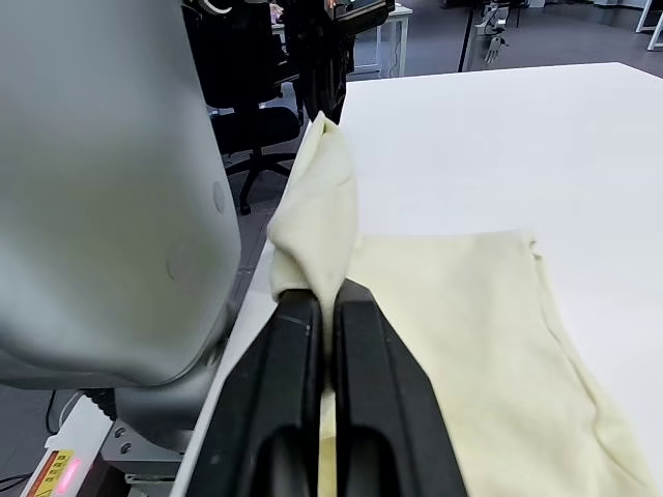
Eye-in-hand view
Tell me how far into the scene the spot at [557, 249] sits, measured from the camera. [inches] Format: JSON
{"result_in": 10.3}

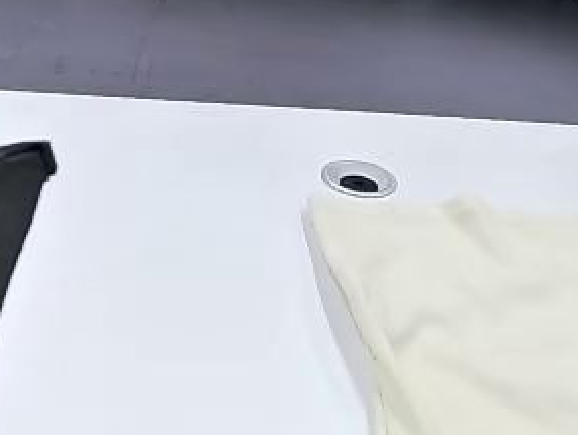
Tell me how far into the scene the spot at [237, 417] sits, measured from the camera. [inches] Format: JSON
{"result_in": 11.6}

